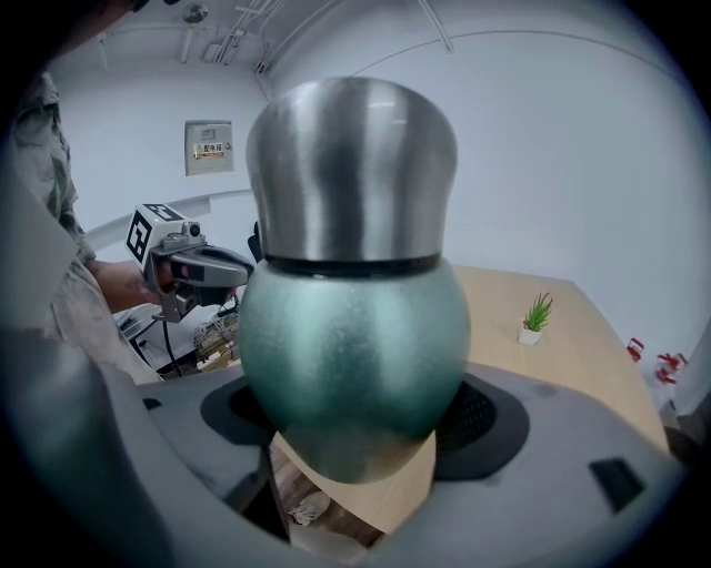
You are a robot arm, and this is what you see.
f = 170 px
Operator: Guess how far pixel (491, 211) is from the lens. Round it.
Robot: Maybe 70 cm.
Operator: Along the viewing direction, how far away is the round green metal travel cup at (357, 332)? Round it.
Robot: 5 cm or so.
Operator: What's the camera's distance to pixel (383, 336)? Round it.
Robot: 5 cm from the camera.
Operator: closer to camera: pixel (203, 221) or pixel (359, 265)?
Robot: Pixel (359, 265) sits closer.
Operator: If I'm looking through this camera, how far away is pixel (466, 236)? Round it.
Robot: Somewhere near 83 cm.
